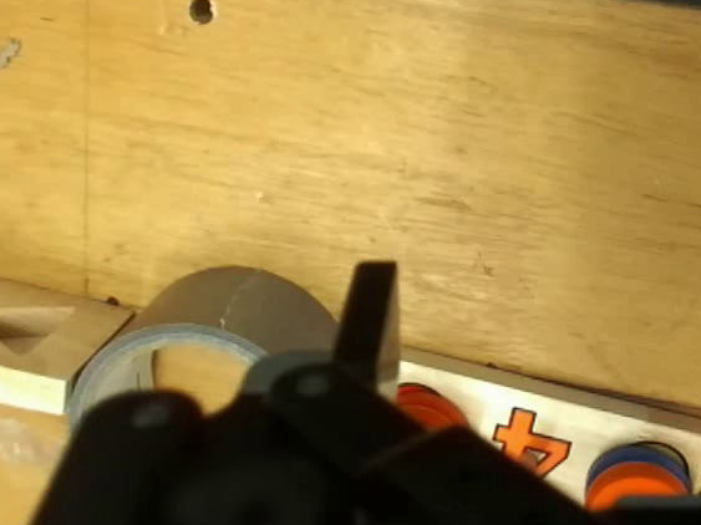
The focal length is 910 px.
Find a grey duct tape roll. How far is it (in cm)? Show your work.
Pixel: (238, 311)
Opposite edges: (89, 361), (313, 297)
Span in pixels = √((313 − 89)² + (361 − 297)²) = 233 px
True span ≈ 7.7 cm
Depth = focal length × true span / span in pixels = 910 × 7.7 / 233 = 30.1 cm
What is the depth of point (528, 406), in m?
0.33
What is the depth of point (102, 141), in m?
0.33
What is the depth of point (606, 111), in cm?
30.9
